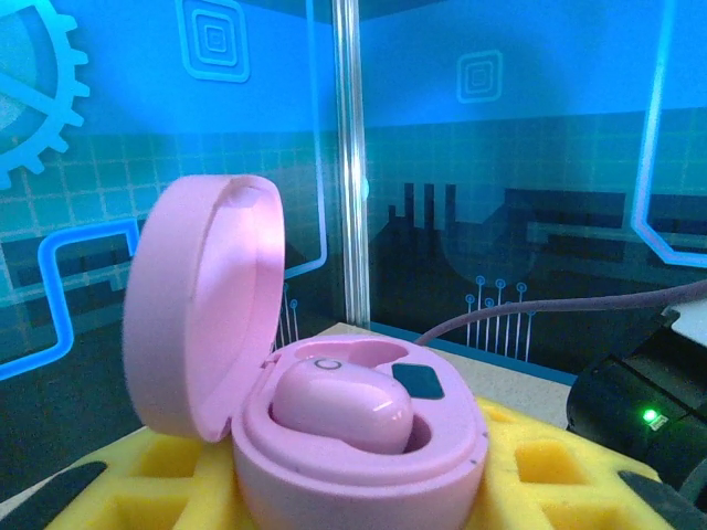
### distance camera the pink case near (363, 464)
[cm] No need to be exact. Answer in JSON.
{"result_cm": 5}

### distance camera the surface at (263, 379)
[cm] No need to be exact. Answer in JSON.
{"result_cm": 7}

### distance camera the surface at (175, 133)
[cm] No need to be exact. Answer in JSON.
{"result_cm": 60}

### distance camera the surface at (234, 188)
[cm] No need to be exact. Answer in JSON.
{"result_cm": 6}

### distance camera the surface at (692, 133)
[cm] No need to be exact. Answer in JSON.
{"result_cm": 54}

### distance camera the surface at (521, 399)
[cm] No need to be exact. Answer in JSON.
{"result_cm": 63}

